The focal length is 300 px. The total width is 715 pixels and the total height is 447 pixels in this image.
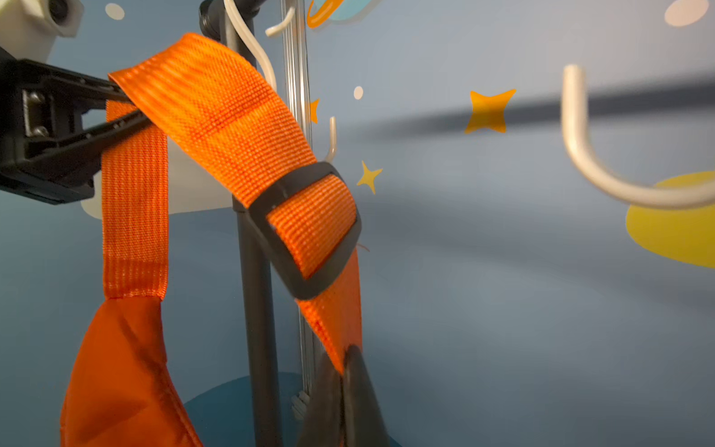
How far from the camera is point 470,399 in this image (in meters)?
0.450

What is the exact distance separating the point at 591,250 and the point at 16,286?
66.8cm

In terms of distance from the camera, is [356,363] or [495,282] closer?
[356,363]

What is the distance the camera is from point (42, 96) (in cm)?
15.3

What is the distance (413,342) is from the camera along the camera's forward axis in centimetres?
50.6

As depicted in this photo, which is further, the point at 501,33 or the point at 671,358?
the point at 501,33

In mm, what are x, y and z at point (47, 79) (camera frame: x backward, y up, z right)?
(-152, 76, -177)

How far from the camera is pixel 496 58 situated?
351 millimetres

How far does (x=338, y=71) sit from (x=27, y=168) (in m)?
0.462

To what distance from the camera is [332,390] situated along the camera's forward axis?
0.079 metres

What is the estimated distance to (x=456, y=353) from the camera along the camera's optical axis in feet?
1.486

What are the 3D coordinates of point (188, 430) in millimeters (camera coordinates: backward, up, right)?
(-183, -116, -103)

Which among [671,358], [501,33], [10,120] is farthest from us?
[501,33]

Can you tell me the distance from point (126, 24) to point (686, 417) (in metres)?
0.763

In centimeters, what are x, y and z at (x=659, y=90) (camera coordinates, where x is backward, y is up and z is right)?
(-27.4, 10.6, 25.6)

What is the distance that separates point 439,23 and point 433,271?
31.3cm

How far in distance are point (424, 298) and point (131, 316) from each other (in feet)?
1.253

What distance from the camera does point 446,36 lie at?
1.264 feet

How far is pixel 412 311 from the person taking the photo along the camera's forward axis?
1.634ft

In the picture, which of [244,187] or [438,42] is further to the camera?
[438,42]

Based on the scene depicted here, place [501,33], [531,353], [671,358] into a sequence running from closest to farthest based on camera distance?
[671,358] → [501,33] → [531,353]

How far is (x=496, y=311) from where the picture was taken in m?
0.403
